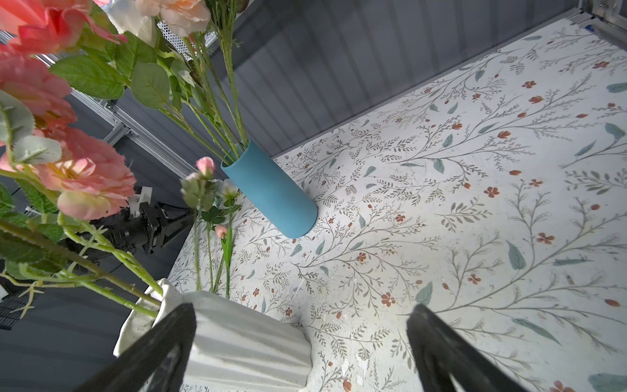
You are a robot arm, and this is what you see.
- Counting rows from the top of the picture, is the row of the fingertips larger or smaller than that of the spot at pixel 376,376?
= smaller
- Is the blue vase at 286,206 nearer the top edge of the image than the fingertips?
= yes
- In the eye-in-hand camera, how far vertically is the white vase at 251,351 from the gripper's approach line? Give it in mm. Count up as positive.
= -180
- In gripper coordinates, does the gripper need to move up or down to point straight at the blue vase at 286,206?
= down
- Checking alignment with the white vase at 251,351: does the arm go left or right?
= left
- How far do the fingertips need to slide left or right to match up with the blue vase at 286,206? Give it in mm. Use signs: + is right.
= -27
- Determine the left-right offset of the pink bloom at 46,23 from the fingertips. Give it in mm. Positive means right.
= -154
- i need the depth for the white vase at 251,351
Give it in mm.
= 252
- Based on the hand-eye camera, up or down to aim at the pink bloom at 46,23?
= up
